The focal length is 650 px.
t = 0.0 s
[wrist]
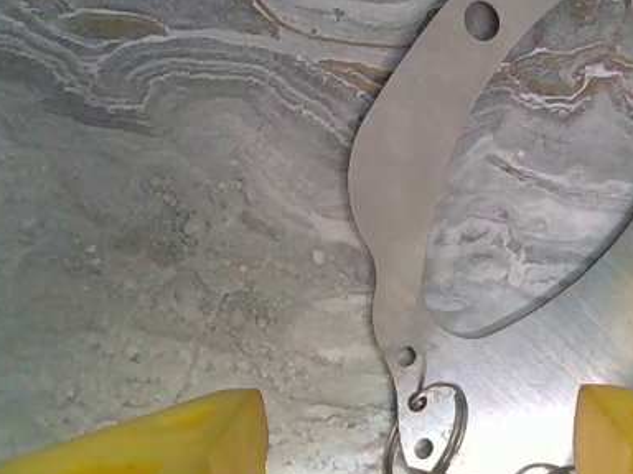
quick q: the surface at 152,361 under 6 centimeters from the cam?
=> No
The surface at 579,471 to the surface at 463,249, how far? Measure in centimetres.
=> 5.8 centimeters
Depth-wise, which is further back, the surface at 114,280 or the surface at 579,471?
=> The surface at 114,280
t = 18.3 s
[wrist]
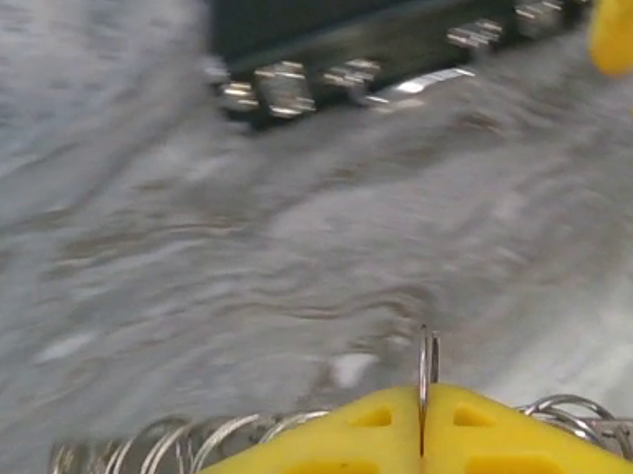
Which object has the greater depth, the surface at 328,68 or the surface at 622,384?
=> The surface at 328,68
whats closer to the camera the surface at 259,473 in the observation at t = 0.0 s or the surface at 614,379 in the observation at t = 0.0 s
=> The surface at 259,473 in the observation at t = 0.0 s
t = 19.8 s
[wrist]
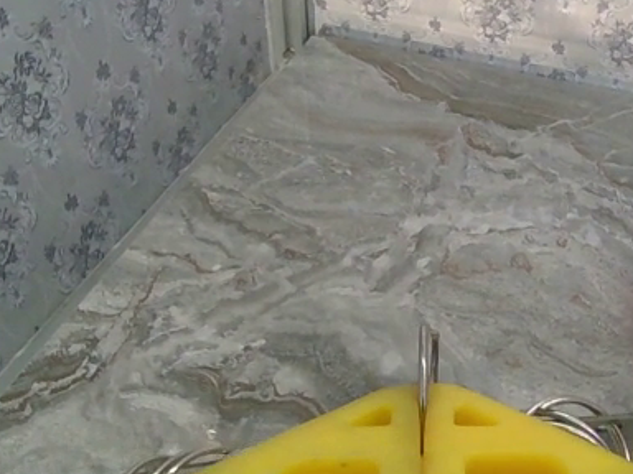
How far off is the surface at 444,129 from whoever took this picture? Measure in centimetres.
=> 49.5 centimeters
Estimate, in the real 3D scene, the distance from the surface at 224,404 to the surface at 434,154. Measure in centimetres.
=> 23.7 centimeters
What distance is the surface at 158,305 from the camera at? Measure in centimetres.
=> 39.1 centimeters
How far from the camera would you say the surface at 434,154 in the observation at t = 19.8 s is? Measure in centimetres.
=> 47.4 centimeters
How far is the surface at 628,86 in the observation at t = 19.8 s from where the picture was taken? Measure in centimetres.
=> 54.2 centimeters
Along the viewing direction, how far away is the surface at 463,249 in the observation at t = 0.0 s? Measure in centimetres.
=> 14.0 centimeters
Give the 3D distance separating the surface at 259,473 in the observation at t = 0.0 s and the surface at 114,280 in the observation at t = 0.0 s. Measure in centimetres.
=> 4.5 centimeters
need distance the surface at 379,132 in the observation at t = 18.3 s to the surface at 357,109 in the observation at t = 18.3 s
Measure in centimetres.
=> 3.9 centimeters
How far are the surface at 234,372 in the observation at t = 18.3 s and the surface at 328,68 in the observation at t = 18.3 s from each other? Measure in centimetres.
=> 22.4 centimeters
